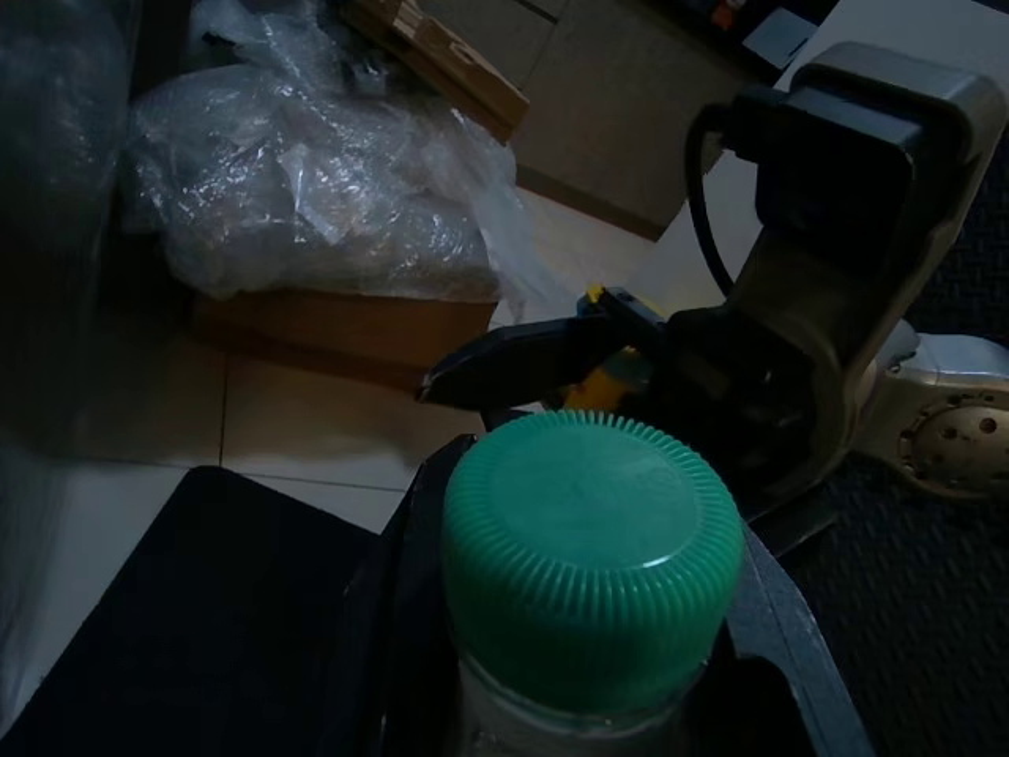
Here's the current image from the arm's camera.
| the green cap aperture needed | 3.0 centimetres |
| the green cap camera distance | 6.2 centimetres |
